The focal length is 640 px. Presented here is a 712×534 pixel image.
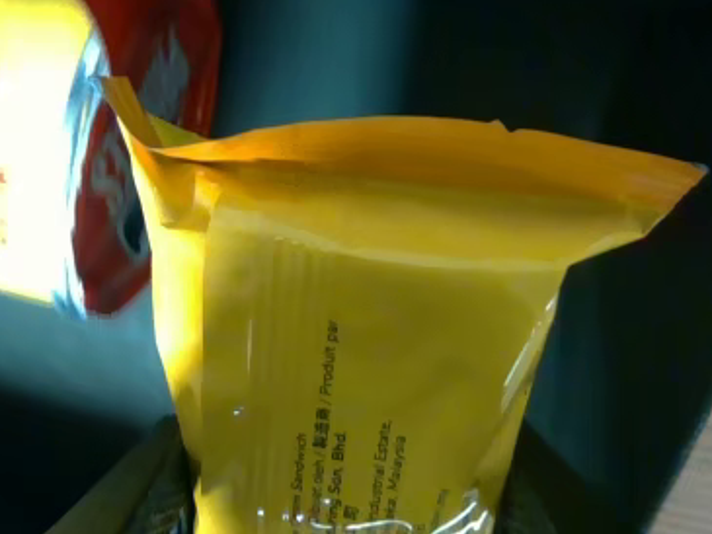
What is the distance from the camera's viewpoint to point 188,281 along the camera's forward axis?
7.4cm

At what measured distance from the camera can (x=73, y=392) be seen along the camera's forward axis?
180 mm

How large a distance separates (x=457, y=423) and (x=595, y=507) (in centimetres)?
1.7

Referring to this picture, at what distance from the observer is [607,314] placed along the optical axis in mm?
124

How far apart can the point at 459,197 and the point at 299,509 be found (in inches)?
1.73

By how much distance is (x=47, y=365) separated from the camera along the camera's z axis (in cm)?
17.8

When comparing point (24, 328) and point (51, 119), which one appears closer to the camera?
point (51, 119)

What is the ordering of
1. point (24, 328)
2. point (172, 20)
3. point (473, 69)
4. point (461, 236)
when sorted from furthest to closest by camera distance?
point (24, 328) → point (473, 69) → point (172, 20) → point (461, 236)

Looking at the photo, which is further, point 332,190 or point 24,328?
point 24,328

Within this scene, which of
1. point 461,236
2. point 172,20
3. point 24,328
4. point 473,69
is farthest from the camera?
point 24,328

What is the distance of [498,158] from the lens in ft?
0.23

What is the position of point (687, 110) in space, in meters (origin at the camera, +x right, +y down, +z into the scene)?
(0.057, -0.027, 0.110)

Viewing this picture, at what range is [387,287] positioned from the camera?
0.228 feet

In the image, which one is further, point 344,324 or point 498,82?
point 498,82

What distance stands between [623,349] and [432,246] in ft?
0.20

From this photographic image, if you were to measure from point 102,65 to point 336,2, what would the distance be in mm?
72

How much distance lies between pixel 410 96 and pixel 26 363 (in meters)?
0.13

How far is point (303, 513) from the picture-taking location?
8.1 centimetres

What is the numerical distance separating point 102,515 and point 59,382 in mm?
129

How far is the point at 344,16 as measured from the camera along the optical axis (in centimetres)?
14.4

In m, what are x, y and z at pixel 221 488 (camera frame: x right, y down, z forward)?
(-0.017, 0.028, 0.082)

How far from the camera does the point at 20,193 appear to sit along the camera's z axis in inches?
3.49

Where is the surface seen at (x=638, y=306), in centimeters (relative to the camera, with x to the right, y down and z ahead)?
(4.9, 0.7, 11.2)
